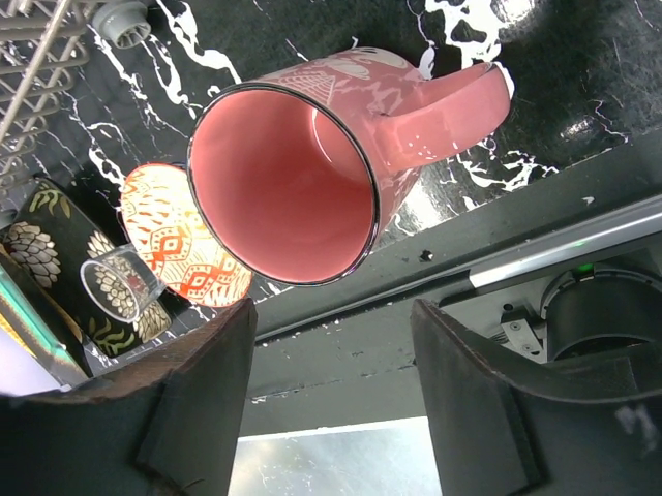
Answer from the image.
Suppose someone rolled the handle seen at (453, 111) directly at the pink cup seen at (306, 154). Would it head toward the left or right of the photo?
A. right
B. left

B.

A point one quarter of the way from the handle seen at (453, 111) toward the pink cup seen at (306, 154) lies on which side of the handle seen at (453, 111), left or right?
A. left
B. right

A.

To slide the orange woven-look plate seen at (173, 242) away from the centre of the photo, which side of it should you push on, right or left?
A. right
B. left

A.

